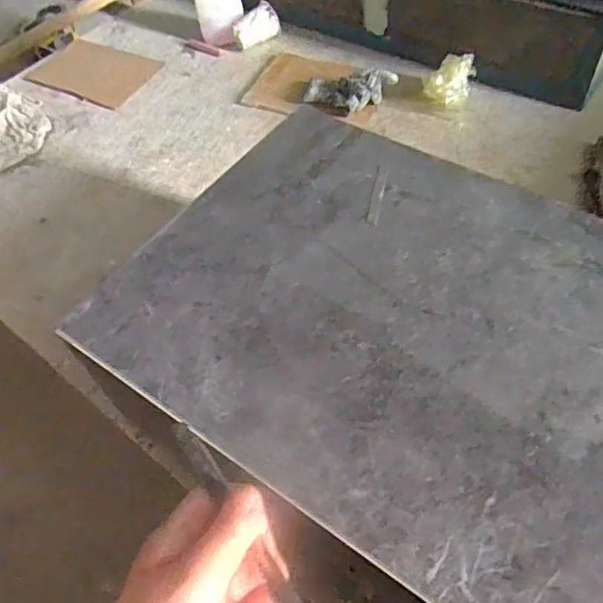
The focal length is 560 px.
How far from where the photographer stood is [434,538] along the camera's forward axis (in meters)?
0.352

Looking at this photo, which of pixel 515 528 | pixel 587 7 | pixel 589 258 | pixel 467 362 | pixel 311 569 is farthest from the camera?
pixel 587 7

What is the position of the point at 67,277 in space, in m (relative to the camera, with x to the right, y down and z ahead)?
(-0.337, -0.035, 0.807)

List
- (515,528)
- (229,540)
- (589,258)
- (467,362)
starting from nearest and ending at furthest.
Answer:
(229,540), (515,528), (467,362), (589,258)

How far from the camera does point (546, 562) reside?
33.9cm

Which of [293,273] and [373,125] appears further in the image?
[373,125]

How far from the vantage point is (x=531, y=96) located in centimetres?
90.5

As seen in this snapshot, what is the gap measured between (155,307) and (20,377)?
1266mm

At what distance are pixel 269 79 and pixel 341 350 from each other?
2.416ft

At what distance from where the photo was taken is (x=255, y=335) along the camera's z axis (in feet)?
1.475

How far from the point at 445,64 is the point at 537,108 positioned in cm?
16.4

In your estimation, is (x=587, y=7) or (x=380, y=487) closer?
(x=380, y=487)

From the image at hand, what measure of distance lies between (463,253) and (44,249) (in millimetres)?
636

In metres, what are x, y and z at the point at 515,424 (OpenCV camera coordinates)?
(0.148, 0.085, 0.389)

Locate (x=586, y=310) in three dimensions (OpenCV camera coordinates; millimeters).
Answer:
(222, 7, 437)

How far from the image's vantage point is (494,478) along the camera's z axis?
0.370m

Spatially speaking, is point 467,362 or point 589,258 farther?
point 589,258

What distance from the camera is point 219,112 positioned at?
38.75 inches

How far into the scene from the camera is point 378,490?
0.373 meters

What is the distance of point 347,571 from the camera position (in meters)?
0.533

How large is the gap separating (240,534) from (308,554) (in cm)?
27.9

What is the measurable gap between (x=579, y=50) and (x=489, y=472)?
27.61 inches

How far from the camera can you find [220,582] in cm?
27.7
